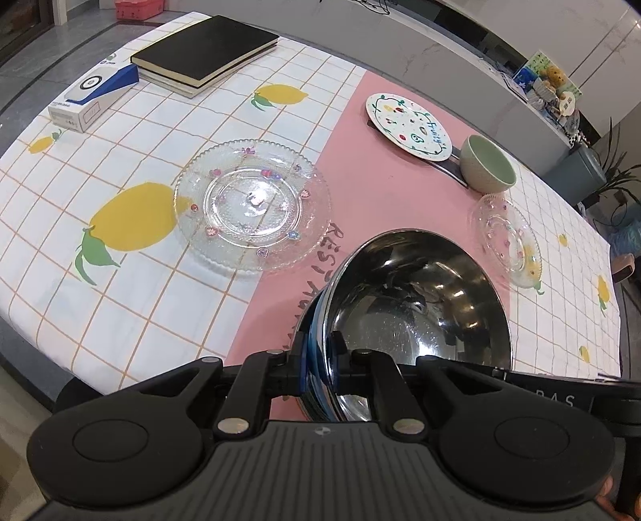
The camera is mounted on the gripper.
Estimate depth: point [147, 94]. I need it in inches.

11 inches

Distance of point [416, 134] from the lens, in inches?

15 inches

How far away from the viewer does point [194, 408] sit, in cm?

7 centimeters

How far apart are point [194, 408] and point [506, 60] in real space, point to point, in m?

1.90 meters

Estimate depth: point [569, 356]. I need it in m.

0.34 meters

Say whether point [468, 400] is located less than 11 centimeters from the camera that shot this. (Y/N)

Y

